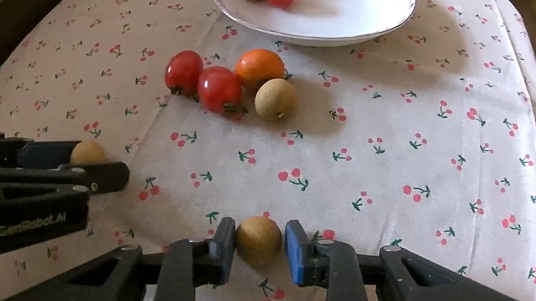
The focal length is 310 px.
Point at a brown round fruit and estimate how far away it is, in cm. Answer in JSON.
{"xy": [257, 234], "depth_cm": 13.4}
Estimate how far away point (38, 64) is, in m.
0.266
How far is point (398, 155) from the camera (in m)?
0.193
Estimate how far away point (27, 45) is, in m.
0.284
